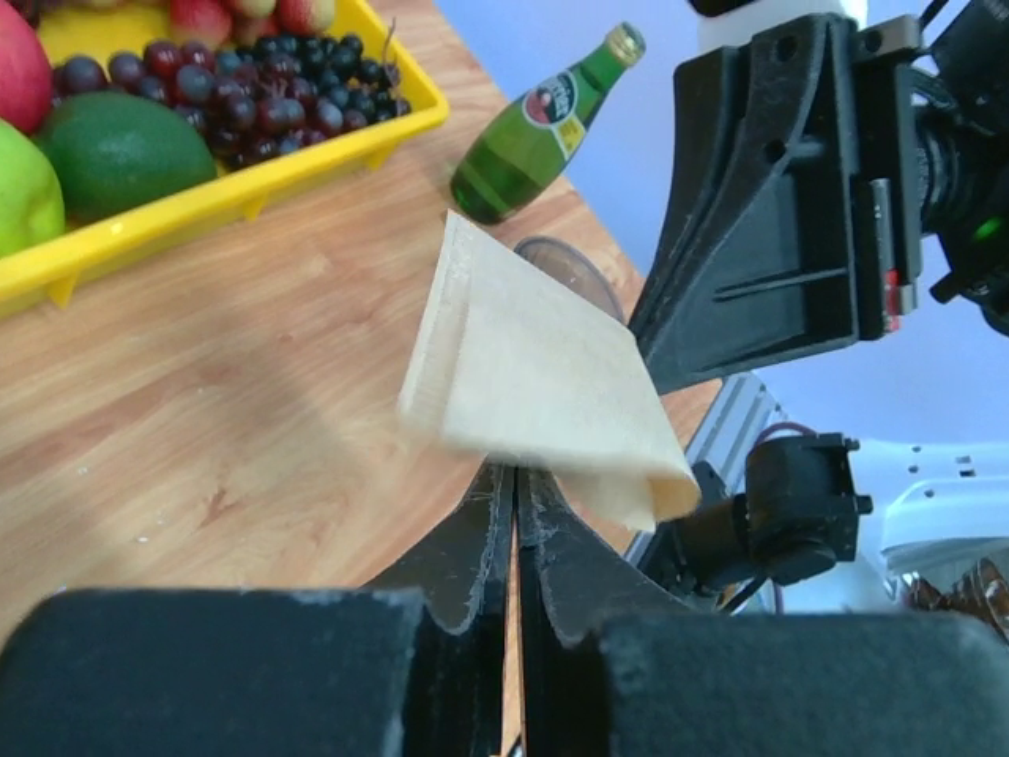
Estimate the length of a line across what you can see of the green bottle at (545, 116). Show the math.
Physical size ≈ 5.5 cm
Opposite edges: (524, 95), (576, 148)
Apparent size = √((576 − 524)² + (148 − 95)²) = 74 px
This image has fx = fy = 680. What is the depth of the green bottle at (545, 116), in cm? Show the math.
Distance = focal length × physical size / apparent size = 680 × 5.5 / 74 = 50.5 cm
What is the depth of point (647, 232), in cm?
76.3
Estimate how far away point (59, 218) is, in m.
0.30
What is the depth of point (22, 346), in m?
0.31
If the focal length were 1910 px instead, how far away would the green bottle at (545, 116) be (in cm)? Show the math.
Distance = focal length × physical size / apparent size = 1910 × 5.5 / 74 = 142.0 cm
